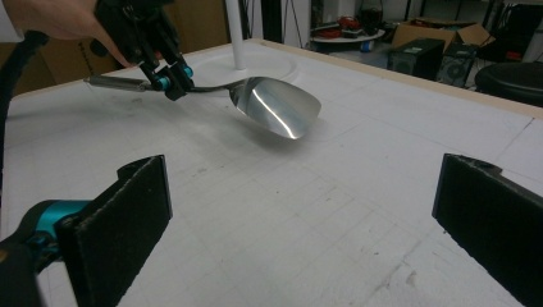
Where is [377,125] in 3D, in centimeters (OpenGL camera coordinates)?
(12.4, 3.3, -32.4)

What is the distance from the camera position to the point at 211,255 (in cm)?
19.5

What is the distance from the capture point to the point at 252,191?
24.7 centimetres

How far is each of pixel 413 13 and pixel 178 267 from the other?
3.581 m

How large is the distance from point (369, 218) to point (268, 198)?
8.2 cm

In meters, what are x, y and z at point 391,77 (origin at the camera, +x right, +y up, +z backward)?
(0.199, 0.127, -0.456)

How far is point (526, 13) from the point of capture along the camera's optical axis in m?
2.125

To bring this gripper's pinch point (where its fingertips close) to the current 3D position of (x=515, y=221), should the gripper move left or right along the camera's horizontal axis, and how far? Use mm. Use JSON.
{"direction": "right", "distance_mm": 49}

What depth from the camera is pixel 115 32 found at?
300 millimetres

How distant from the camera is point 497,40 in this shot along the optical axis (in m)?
2.285

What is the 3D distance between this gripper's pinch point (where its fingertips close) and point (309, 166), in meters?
0.159

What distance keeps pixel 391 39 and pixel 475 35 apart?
1258 millimetres

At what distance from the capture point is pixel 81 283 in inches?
2.15

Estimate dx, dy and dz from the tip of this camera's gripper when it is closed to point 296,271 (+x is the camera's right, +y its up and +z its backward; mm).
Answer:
(8, -68, -67)

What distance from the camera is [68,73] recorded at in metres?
1.312

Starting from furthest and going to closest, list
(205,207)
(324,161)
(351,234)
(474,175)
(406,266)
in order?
(324,161), (205,207), (351,234), (406,266), (474,175)

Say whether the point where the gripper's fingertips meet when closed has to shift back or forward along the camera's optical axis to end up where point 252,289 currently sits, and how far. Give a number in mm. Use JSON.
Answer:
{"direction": "forward", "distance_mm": 59}

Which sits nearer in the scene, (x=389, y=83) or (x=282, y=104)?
(x=282, y=104)

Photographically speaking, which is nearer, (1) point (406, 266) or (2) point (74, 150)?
(1) point (406, 266)

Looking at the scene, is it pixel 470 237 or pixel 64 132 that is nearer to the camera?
pixel 470 237

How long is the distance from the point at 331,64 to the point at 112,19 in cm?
36.7

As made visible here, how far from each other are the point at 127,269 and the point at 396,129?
1.011 feet

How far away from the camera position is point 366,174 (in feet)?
0.829

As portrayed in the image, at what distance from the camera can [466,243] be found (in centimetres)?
8.0

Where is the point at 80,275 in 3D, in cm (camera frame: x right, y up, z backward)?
(-3.7, -2.4, -5.4)

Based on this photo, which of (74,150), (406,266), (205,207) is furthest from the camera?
(74,150)

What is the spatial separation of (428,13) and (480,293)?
3.459m
